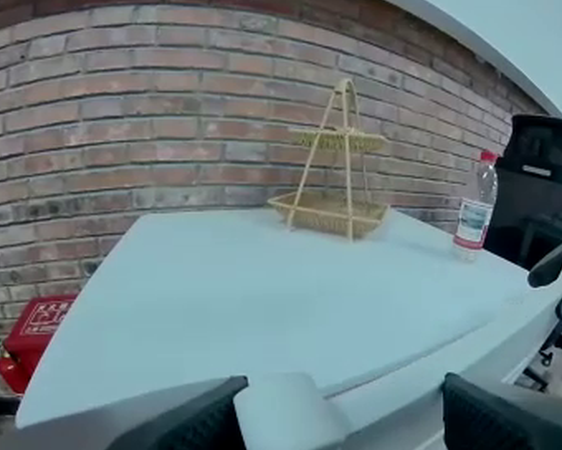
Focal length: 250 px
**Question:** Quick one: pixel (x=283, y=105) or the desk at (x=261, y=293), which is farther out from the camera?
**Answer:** pixel (x=283, y=105)

